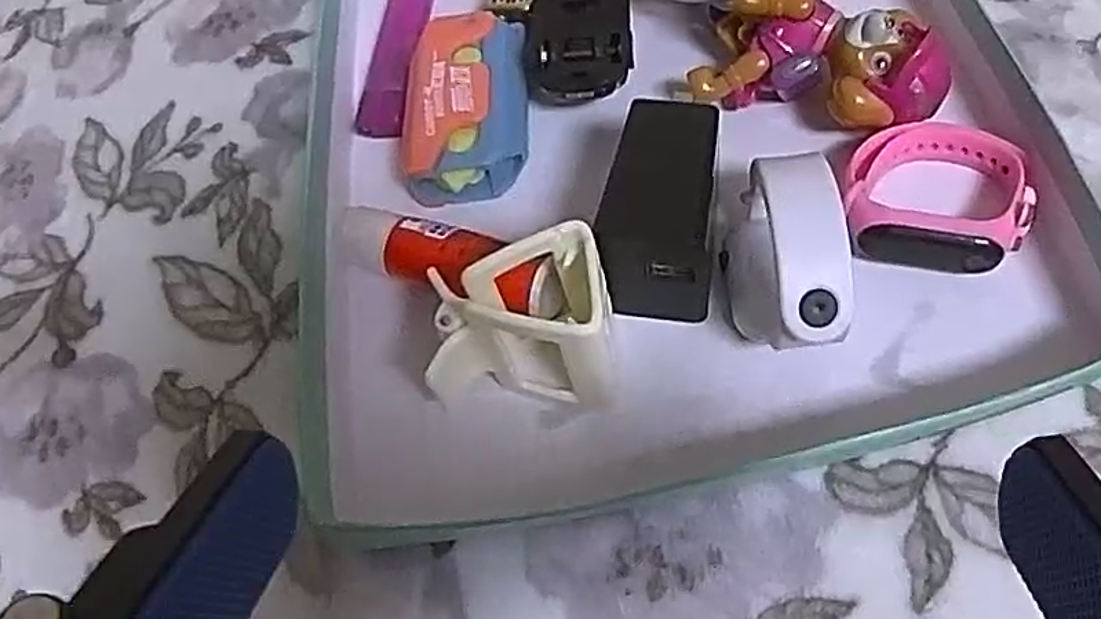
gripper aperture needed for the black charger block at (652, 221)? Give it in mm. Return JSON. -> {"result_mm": 29}
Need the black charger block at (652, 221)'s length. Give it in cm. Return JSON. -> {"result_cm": 6.1}
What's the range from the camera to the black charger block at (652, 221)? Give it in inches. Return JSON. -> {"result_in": 8.5}
